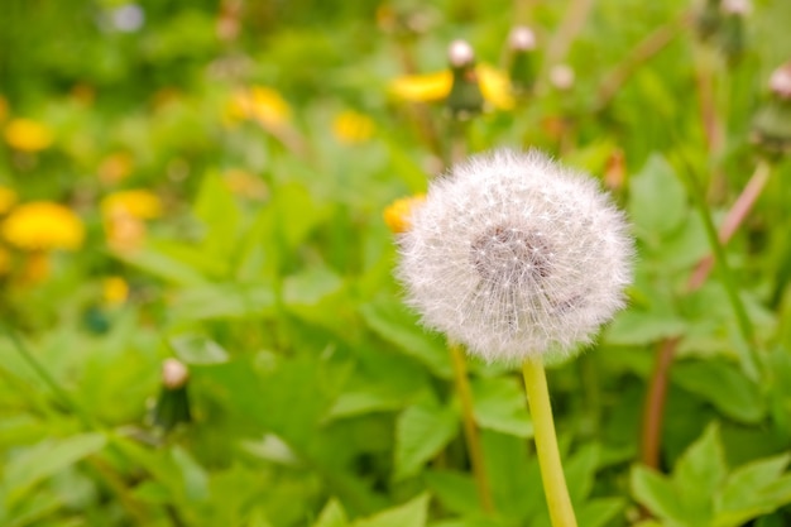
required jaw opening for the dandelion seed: 4 centimeters
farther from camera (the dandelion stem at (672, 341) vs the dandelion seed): The dandelion stem
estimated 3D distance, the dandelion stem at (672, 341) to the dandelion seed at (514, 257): 10 centimeters
